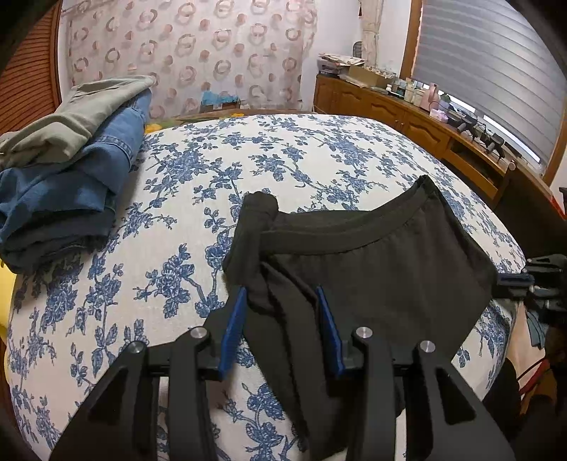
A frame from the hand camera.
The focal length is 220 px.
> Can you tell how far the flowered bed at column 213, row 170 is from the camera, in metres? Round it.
Somewhere near 0.22 metres.
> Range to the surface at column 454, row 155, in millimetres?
Close to 903 millimetres.
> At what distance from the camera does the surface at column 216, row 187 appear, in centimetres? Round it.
Roughly 20 centimetres from the viewpoint.
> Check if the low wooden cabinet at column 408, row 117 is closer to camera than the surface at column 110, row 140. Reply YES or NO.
NO
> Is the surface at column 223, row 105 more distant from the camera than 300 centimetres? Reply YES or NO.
NO
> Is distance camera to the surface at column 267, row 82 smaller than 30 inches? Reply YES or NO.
NO
